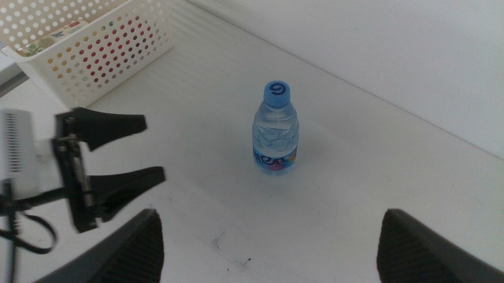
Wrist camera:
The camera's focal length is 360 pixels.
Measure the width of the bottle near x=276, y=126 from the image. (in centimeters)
Just about 6.1cm.
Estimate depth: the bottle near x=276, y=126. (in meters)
About 0.453m.
